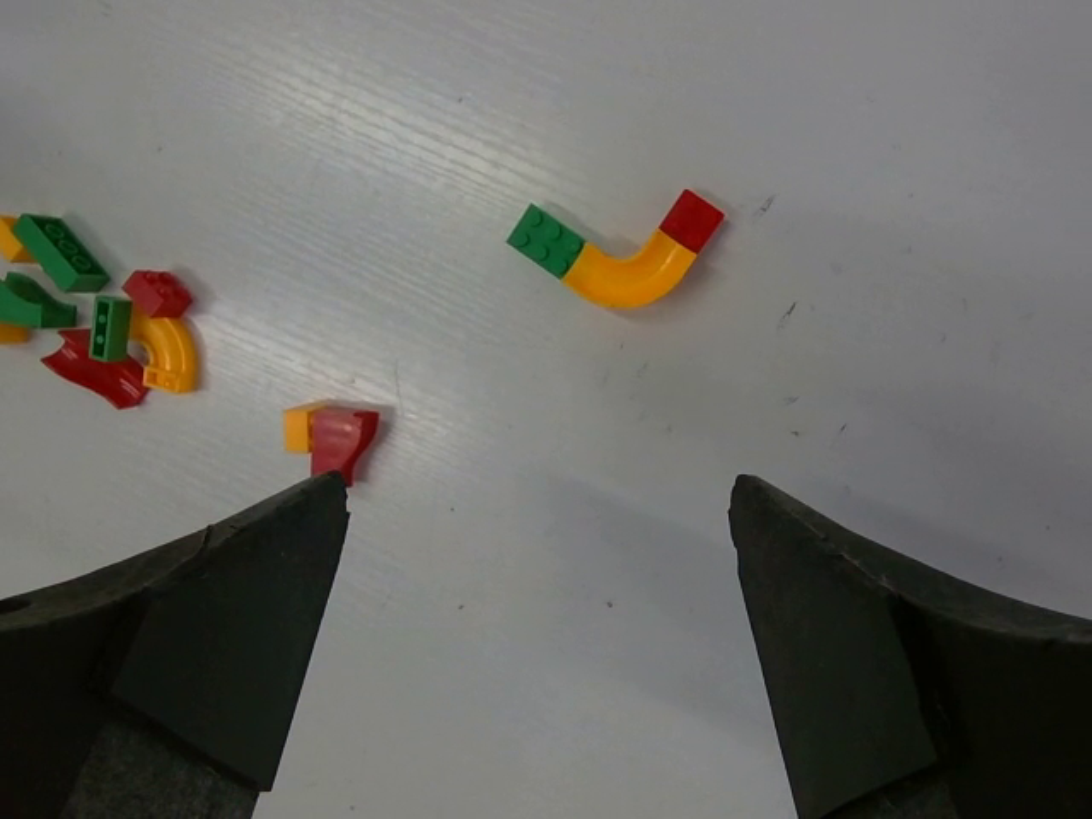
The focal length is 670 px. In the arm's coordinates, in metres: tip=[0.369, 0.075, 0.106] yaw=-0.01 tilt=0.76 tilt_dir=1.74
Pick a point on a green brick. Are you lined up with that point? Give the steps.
Green brick: pixel (46, 238)
Where the gripper would land, going straight down: (592, 422)
Offset right in the image: about -0.208 m
Offset up in the image: about 0.069 m
Image right, in the arm's axes = (cos(yaw), sin(yaw)) = (cos(-0.01), sin(-0.01)) = (1.000, -0.010)
Image up, in the arm's axes = (-sin(yaw), cos(yaw)) = (0.010, 1.000)
Move = offset right * image right + offset up * image up = -0.208 * (1.000, -0.010) + 0.069 * (0.010, 1.000) = (-0.207, 0.071) m
New position = tip + move = (0.369, 0.075) + (-0.207, 0.071) = (0.162, 0.146) m
Length of the move = sqrt((-0.207)^2 + 0.071^2) = 0.219 m
Lined up (within 0.02 m)? 0.219 >= 0.02, so no
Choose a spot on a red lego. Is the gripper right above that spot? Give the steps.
Red lego: pixel (157, 290)
Where the gripper would land, going straight down: (592, 422)
Offset right in the image: about -0.162 m
Offset up in the image: about 0.048 m
Image right, in the arm's axes = (cos(yaw), sin(yaw)) = (cos(-0.01), sin(-0.01)) = (1.000, -0.010)
Image up, in the arm's axes = (-sin(yaw), cos(yaw)) = (0.010, 1.000)
Move = offset right * image right + offset up * image up = -0.162 * (1.000, -0.010) + 0.048 * (0.010, 1.000) = (-0.162, 0.050) m
New position = tip + move = (0.369, 0.075) + (-0.162, 0.050) = (0.207, 0.125) m
Length of the move = sqrt((-0.162)^2 + 0.050^2) = 0.170 m
Lined up (within 0.02 m)? 0.170 >= 0.02, so no
